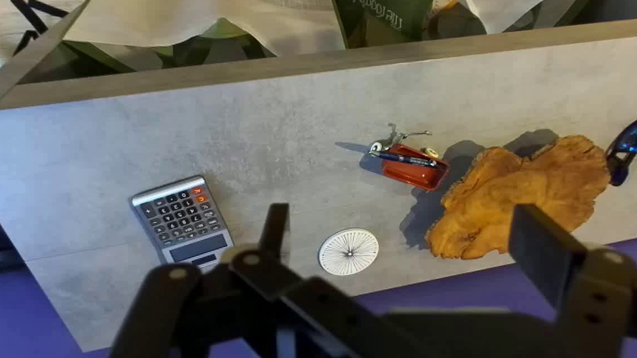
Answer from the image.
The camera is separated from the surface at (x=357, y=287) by 30.1 in.
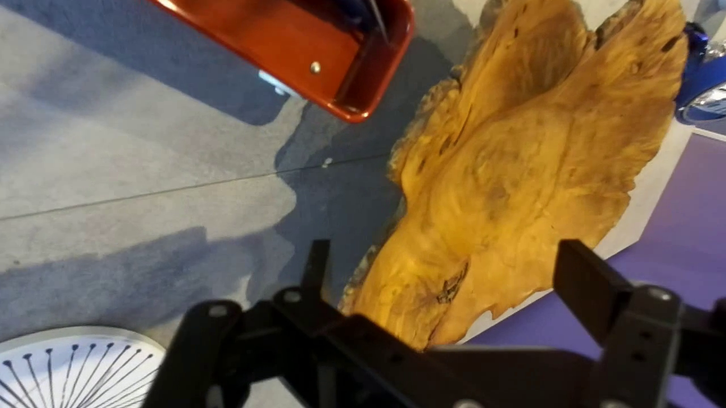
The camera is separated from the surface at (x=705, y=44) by 15.0 in.
